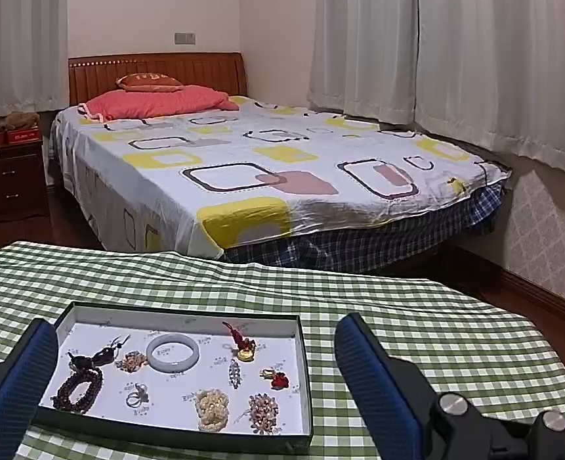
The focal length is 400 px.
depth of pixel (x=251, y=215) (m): 0.847
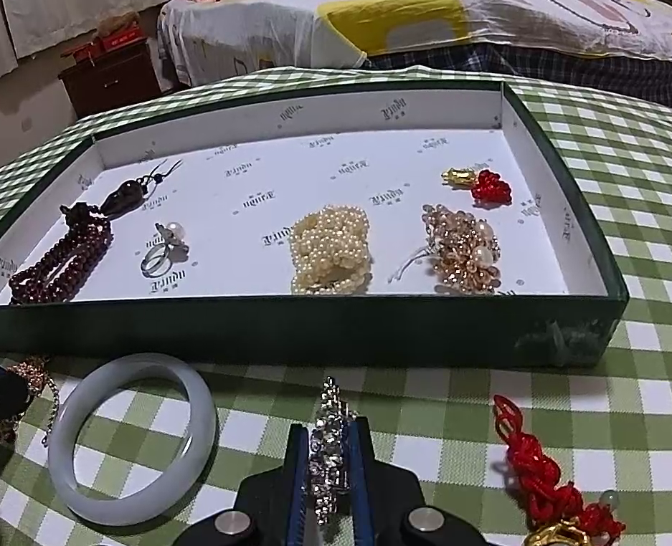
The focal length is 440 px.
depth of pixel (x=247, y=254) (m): 0.209
